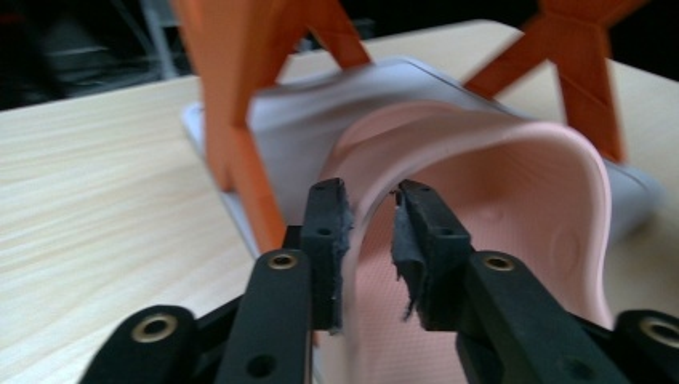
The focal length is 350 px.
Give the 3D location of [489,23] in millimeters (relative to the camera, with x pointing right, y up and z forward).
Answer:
(221, 250, 511)

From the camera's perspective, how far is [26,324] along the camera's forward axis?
0.513 ft

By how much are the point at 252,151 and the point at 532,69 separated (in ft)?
0.767

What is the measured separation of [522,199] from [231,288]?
0.149 meters

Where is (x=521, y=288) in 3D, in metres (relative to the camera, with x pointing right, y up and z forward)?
(0.033, -0.018, 0.064)

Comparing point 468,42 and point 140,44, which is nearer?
point 468,42

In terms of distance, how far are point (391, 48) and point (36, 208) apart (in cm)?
37.9

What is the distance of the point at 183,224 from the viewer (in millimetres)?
203

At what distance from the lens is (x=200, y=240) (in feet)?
0.636

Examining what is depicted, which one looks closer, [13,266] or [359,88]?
[13,266]

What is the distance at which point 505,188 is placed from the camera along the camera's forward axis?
0.172 metres

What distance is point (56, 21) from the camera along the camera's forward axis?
1.667m

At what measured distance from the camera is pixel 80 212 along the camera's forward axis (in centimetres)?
21.0

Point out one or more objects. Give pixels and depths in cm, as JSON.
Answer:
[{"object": "low white tray", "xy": [295, 136], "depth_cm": 25.7}]

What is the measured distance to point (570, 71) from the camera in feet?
0.772

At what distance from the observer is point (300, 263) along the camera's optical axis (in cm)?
7.1

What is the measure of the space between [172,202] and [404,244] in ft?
0.581
